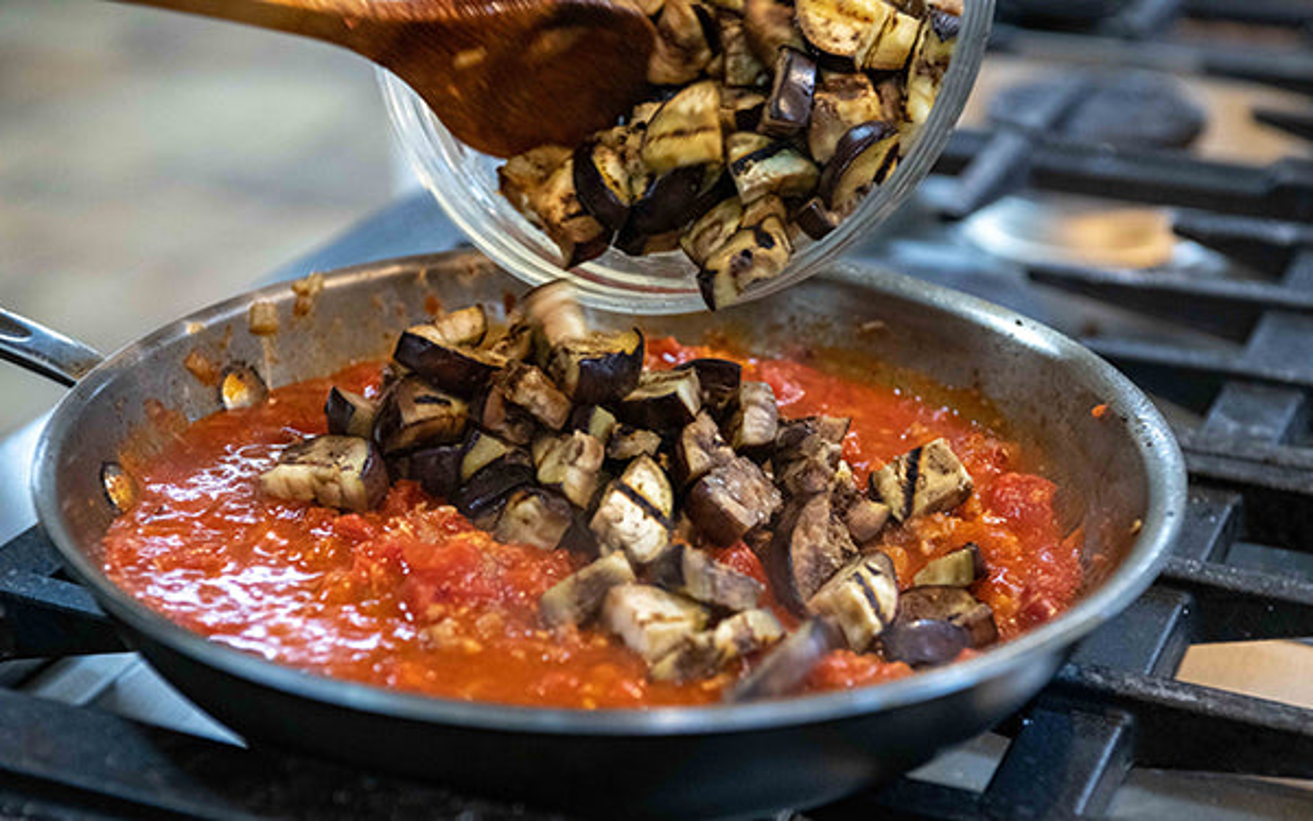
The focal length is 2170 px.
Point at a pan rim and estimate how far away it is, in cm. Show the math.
Location: (672, 717)
Edge pixels: (77, 576), (1180, 524)
Span in pixels = sqrt((1180 - 77)^2 + (576 - 524)^2) = 1104 px
Physical span ≈ 26.7 cm
Depth = focal length * physical span / span in pixels = 2170 * 26.7 / 1104 = 52.5 cm
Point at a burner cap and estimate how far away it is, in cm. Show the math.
Location: (1117, 110)
Edge pixels: (992, 99), (1204, 119)
Span in pixels = sqrt((1204 - 992)^2 + (119 - 99)^2) = 213 px
Physical span ≈ 10.9 cm
Depth = focal length * physical span / span in pixels = 2170 * 10.9 / 213 = 111.0 cm
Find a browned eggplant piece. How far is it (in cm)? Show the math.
Location: (718, 646)
Edge pixels: (651, 675), (777, 620)
Span in pixels = sqrt((777 - 651)^2 + (675 - 620)^2) = 137 px
Physical span ≈ 3.6 cm
Depth = focal length * physical span / span in pixels = 2170 * 3.6 / 137 = 57.0 cm
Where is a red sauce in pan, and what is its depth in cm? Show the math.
Location: (493, 590)
Edge pixels: (112, 570), (1071, 544)
Span in pixels = sqrt((1071 - 112)^2 + (570 - 544)^2) = 959 px
Physical span ≈ 27.4 cm
Depth = focal length * physical span / span in pixels = 2170 * 27.4 / 959 = 62.0 cm
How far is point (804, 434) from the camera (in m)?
0.675
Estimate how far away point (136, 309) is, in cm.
137.3
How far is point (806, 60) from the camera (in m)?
0.660
